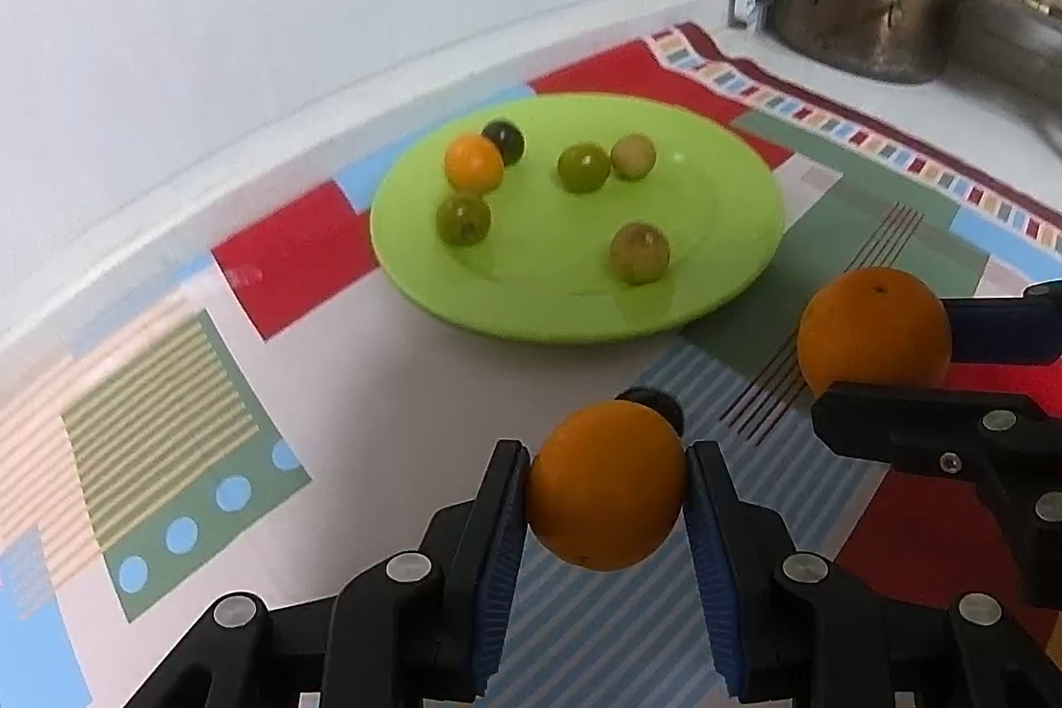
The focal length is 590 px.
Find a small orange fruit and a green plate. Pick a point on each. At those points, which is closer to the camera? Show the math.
Small orange fruit: at (877, 325), depth ≈ 13.1 cm
Green plate: at (540, 281), depth ≈ 28.1 cm
Depths: 13.1 < 28.1
Answer: small orange fruit
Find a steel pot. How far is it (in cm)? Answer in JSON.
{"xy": [855, 15], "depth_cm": 45.2}
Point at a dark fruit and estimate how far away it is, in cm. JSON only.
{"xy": [503, 133], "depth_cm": 33.7}
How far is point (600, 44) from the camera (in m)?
0.443
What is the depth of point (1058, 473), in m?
0.079
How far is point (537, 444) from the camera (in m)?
0.223
